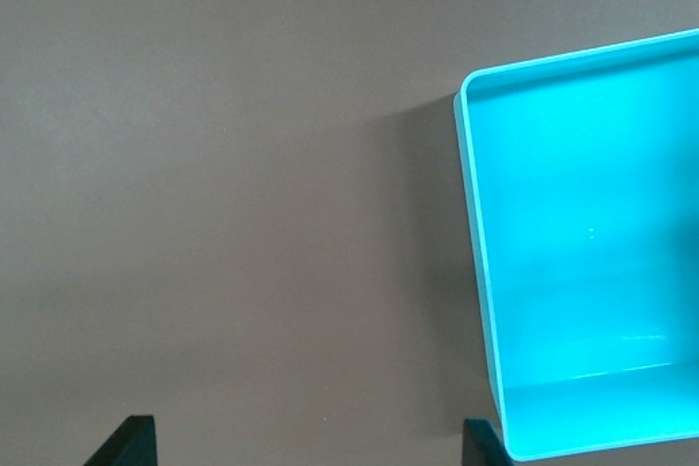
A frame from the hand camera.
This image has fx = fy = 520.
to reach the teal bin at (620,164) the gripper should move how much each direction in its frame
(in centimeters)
right by 26.4 centimeters; up by 9.4 centimeters; forward by 32.5 centimeters
